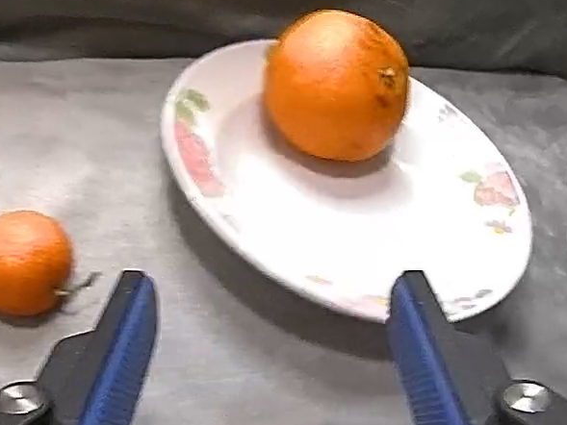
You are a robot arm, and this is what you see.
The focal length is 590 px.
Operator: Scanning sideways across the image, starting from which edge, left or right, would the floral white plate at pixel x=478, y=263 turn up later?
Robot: left
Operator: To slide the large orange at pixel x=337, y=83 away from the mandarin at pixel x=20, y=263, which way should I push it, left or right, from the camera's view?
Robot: right
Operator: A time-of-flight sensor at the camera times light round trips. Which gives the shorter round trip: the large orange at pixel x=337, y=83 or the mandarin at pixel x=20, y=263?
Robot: the mandarin
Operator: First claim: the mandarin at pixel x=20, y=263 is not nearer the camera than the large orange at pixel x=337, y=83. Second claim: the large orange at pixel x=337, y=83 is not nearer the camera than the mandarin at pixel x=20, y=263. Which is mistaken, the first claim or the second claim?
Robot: the first claim
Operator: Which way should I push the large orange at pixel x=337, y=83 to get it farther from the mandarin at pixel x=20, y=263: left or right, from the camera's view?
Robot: right
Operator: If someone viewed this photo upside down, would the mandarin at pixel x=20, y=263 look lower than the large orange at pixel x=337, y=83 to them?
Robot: no
